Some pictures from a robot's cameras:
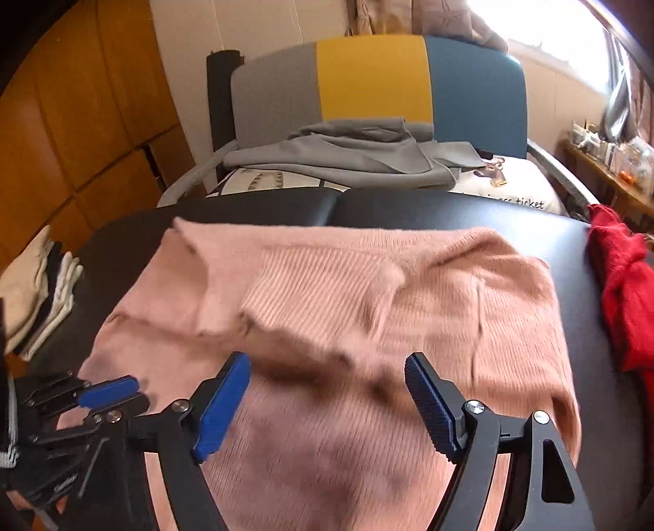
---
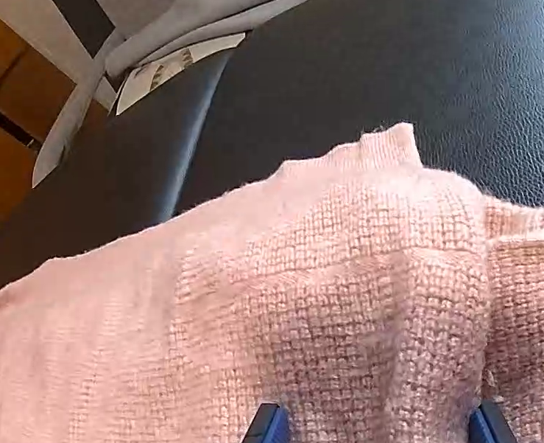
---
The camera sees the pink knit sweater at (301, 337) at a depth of 13.5cm.
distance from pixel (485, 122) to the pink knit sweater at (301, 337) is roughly 14.5cm
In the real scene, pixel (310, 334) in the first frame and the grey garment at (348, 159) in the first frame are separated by 61.5cm, point to point.
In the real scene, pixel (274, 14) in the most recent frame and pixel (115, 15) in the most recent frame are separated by 60.6cm, point to point.
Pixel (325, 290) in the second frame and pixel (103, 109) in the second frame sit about 99.5cm from each other.
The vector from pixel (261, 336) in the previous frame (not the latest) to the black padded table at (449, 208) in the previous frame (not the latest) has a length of 31.3cm.
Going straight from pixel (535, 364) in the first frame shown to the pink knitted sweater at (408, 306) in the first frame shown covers 11.5cm.
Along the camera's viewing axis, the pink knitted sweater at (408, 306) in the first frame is 17.2cm out.
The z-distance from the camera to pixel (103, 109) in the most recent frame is 99.3cm.
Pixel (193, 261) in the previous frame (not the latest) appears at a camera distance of 26.4cm.
